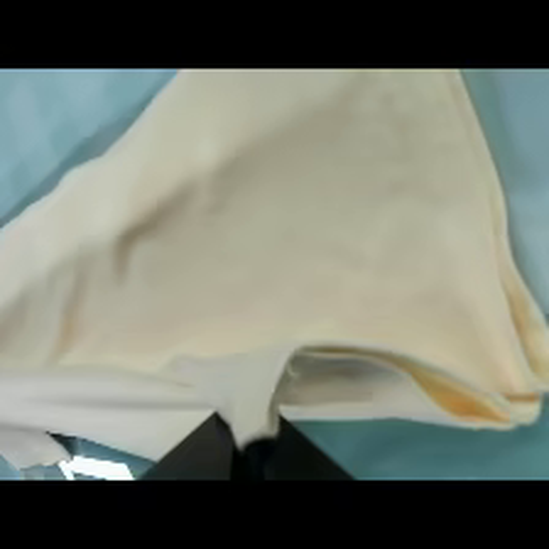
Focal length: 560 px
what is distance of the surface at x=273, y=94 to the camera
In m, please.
0.245
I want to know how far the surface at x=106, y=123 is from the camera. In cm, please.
33.4
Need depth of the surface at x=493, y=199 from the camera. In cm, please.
20.5
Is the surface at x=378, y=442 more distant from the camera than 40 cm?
no
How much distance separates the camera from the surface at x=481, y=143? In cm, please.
20.1
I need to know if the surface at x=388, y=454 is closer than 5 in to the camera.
no
